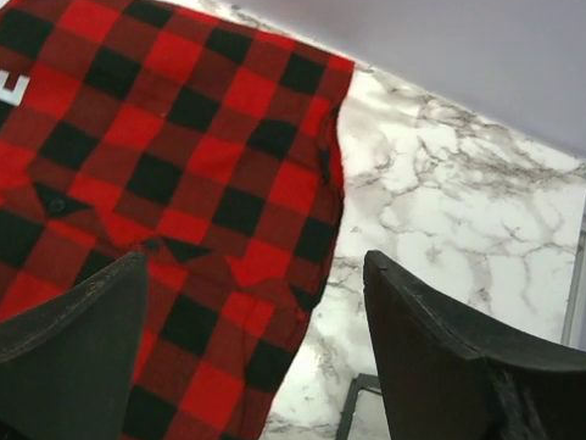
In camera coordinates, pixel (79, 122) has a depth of 406 millimeters.
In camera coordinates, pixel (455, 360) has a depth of 76 millimeters.
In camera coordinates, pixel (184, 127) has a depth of 430 millimeters.
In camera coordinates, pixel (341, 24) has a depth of 454 millimeters.
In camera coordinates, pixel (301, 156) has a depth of 445 millimeters.
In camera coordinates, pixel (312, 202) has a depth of 438 millimeters.
